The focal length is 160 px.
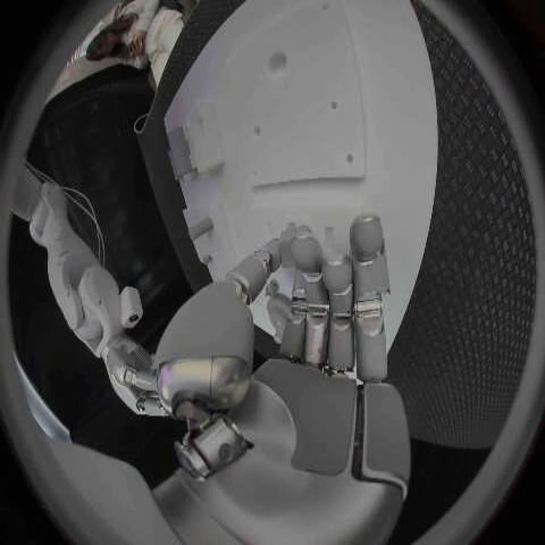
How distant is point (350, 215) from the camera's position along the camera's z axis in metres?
0.101

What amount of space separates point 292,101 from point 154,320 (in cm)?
143.7

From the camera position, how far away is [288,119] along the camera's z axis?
9.4 centimetres

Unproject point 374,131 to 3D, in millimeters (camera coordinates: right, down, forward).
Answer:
(65, -74, 71)

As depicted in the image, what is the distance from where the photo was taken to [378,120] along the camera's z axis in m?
0.066

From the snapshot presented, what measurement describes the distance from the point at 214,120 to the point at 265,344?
359 millimetres

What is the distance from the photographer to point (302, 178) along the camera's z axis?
0.111 meters

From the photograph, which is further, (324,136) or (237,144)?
(237,144)

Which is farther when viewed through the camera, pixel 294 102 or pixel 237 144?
pixel 237 144

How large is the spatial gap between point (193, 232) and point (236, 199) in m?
0.078

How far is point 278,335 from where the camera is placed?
0.239 metres

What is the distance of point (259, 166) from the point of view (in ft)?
0.424

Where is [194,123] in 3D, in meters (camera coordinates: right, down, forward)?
(-0.101, -0.151, 0.142)

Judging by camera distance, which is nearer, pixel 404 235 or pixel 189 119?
pixel 404 235

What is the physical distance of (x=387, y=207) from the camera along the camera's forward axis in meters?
0.088

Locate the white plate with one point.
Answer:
(342, 103)

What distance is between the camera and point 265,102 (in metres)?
0.096

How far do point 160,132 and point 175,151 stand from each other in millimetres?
200
